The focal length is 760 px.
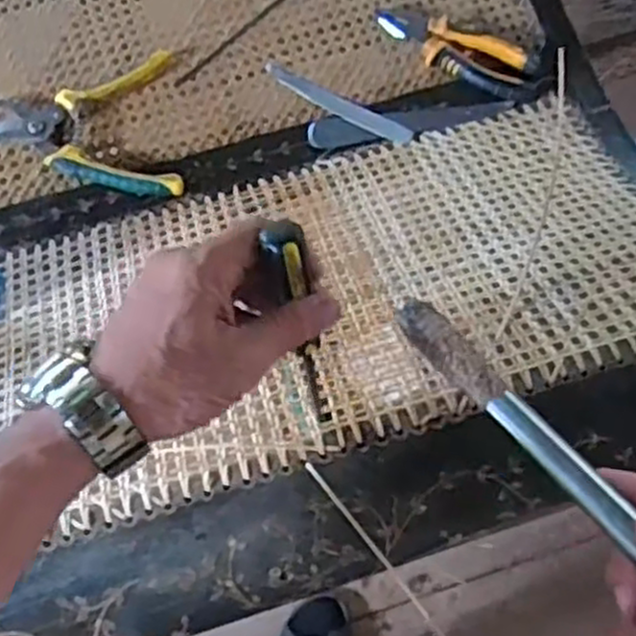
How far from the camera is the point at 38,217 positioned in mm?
679

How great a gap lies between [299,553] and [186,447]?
10.0cm

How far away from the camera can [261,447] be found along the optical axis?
0.484 meters

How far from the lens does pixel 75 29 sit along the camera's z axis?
731mm

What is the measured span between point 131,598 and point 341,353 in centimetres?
20.6

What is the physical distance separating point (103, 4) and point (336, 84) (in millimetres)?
236

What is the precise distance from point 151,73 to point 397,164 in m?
0.244

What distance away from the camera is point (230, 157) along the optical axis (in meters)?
0.694

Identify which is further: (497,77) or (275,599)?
(497,77)

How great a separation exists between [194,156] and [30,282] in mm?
180

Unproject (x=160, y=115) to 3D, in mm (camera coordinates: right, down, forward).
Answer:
(-142, -183, 708)

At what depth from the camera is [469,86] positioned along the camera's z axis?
70.4cm

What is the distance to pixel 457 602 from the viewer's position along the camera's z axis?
4.084ft

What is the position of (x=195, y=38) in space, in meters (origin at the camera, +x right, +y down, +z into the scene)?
(-0.114, -0.260, 0.730)

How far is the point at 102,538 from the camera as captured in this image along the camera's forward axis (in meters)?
0.462

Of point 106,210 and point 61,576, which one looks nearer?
point 61,576

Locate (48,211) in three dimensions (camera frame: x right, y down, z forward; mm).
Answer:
(-235, -92, 680)

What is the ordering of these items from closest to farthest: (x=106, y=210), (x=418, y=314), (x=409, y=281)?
1. (x=418, y=314)
2. (x=409, y=281)
3. (x=106, y=210)

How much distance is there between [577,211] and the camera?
23.92 inches

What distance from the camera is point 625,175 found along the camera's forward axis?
0.646 meters

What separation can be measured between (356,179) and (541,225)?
0.542ft

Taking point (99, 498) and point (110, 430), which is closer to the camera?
point (110, 430)

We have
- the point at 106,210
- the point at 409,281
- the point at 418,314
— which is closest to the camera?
the point at 418,314
